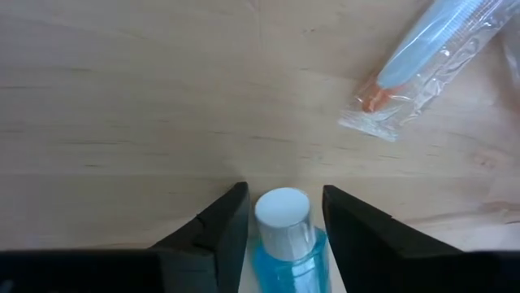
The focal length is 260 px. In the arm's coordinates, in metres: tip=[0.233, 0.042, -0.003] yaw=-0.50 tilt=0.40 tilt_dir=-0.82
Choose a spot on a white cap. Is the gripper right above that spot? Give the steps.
White cap: pixel (282, 207)
Spot straight below the gripper: (286, 195)
Error right in the image ≈ -0.006 m
Error up in the image ≈ 0.000 m
Image right, in the arm's axes = (cos(yaw), sin(yaw)) = (cos(-0.50), sin(-0.50)) = (0.878, -0.479)
Image up, in the arm's axes = (-sin(yaw), cos(yaw)) = (0.479, 0.878)
Move = error right × image right + error up × image up = -0.006 × (0.878, -0.479) + 0.000 × (0.479, 0.878) = (-0.005, 0.003) m
New position = tip + move = (0.233, 0.042) + (-0.005, 0.003) = (0.228, 0.045) m
Length of the move = √((-0.005)² + 0.003²) = 0.006 m
Lined up (within 0.02 m)? 0.006 < 0.02, so yes
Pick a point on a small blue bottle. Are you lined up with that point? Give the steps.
Small blue bottle: pixel (291, 255)
Spot straight below the gripper: (286, 195)
Error right in the image ≈ -0.005 m
Error up in the image ≈ -0.018 m
Image right, in the arm's axes = (cos(yaw), sin(yaw)) = (cos(-0.50), sin(-0.50)) = (0.878, -0.479)
Image up, in the arm's axes = (-sin(yaw), cos(yaw)) = (0.479, 0.878)
Move = error right × image right + error up × image up = -0.005 × (0.878, -0.479) + (-0.018) × (0.479, 0.878) = (-0.013, -0.013) m
New position = tip + move = (0.233, 0.042) + (-0.013, -0.013) = (0.220, 0.029) m
Length of the move = √((-0.013)² + (-0.013)²) = 0.018 m
Lined up (within 0.02 m)? 0.018 < 0.02, so yes
